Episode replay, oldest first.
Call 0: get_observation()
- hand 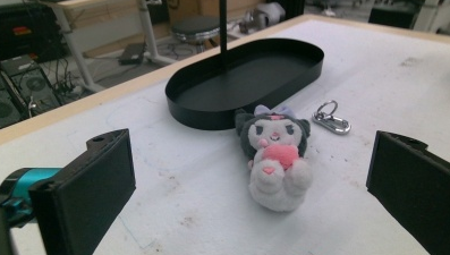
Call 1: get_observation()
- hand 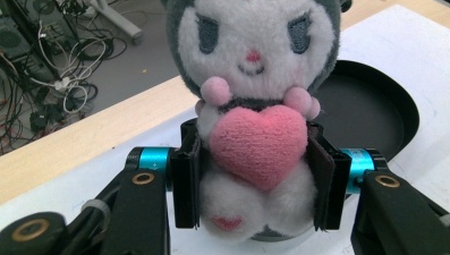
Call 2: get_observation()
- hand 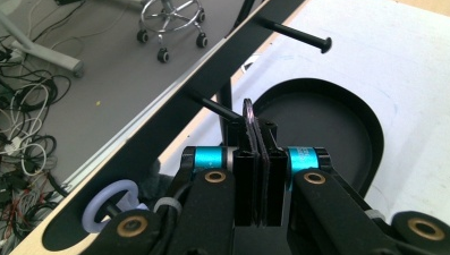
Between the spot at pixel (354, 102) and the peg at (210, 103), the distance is 245 millimeters.
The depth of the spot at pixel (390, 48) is 364 millimeters.
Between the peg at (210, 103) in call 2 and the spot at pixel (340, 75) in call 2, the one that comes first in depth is the peg at (210, 103) in call 2.
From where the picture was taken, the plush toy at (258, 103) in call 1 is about 89 millimeters away.
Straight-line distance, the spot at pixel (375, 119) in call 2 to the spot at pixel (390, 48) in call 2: 158 millimeters.
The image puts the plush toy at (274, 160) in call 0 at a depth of 195 millimeters.
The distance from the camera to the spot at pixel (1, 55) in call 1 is 1036 millimeters.
